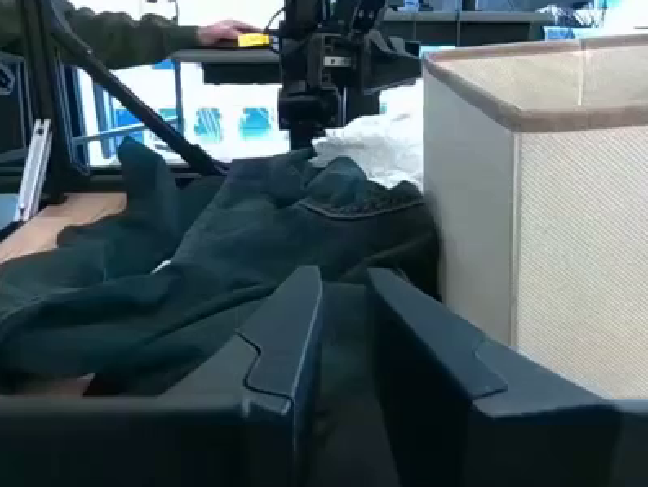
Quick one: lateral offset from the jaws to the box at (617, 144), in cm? 12.4 cm right
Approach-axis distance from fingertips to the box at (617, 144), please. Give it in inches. 4.5 in
